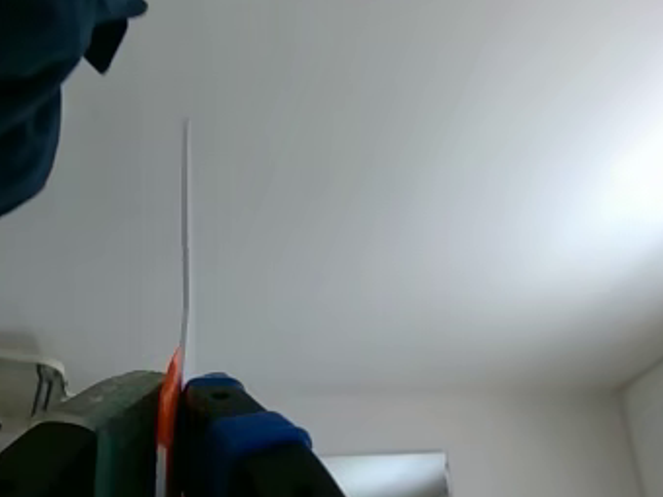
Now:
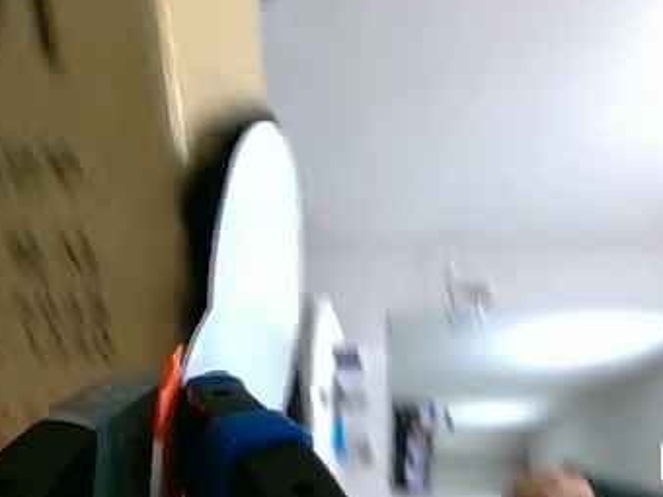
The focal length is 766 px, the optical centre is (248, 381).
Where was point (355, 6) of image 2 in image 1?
[133, 183]
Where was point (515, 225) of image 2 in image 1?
[296, 373]
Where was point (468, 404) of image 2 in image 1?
out of view
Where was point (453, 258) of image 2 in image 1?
hidden
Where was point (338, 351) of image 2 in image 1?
out of view
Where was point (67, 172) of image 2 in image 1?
out of view
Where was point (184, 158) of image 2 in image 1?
out of view
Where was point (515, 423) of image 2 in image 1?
out of view
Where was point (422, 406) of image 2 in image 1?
out of view
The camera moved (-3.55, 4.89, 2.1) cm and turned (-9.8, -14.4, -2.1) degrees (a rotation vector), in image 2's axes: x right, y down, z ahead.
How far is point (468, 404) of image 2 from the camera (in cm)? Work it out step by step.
In image 1: out of view, so can't triangulate
Estimated depth ≈ 255.3 cm
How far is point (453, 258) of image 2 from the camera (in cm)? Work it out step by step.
In image 1: hidden, so can't triangulate
Estimated depth ≈ 240.9 cm
